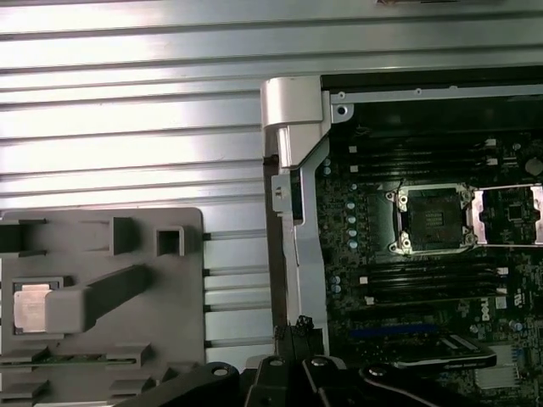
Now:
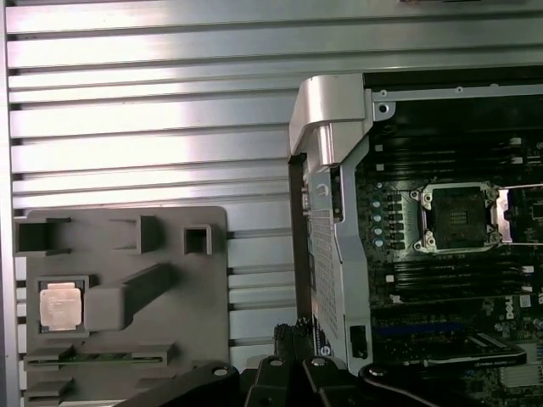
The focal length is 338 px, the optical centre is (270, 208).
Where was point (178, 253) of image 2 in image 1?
[152, 255]
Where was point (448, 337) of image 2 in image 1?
[421, 339]
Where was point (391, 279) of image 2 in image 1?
[365, 281]
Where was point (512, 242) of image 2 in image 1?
[488, 244]
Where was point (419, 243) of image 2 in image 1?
[395, 245]
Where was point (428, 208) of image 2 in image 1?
[404, 209]
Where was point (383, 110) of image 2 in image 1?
[341, 112]
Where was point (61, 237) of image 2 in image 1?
[37, 239]
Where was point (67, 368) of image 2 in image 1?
[41, 370]
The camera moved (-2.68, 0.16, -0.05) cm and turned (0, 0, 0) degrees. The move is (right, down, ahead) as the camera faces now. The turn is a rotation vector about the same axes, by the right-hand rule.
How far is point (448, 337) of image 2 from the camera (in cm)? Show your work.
Same point in image 1: (421, 339)
Lens distortion: small
With the camera's turn undone = (421, 339) rotated by (0, 0, 0) degrees = (421, 339)
Disparity in x = 421 − 448 = -27 px
Pixels from centre = 421 − 270 = 151 px
Depth = (focal length × move right − pixels from centre × move ahead) ÷ disparity = (338 × (-2.68) − 151 × (-0.05)) ÷ (-27) = (-905.84 − (-7.55)) ÷ (-27) = -898.29 ÷ (-27) = 33.3 cm
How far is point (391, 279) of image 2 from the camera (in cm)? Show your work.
Same point in image 1: (365, 281)
Lens distortion: small
With the camera's turn undone = (365, 281) rotated by (0, 0, 0) degrees = (365, 281)
Disparity in x = 365 − 391 = -26 px
Pixels from centre = 365 − 270 = 95 px
Depth = (focal length × move right − pixels from centre × move ahead) ÷ disparity = (338 × (-2.68) − 95 × (-0.05)) ÷ (-26) = (-905.84 − (-4.75)) ÷ (-26) = -901.09 ÷ (-26) = 34.7 cm
